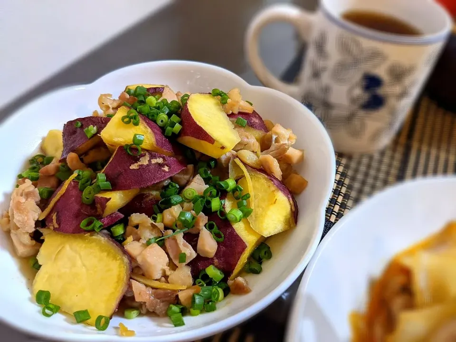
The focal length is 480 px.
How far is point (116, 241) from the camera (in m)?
0.25
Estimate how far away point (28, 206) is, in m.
0.26
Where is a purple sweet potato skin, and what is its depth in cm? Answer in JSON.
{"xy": [141, 171], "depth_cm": 24.8}
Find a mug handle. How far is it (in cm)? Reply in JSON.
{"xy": [255, 30], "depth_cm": 38.7}
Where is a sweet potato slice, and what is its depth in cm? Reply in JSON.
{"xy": [83, 273], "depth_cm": 23.9}
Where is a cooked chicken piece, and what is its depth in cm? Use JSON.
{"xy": [154, 298], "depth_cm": 24.3}
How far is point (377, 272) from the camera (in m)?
0.29
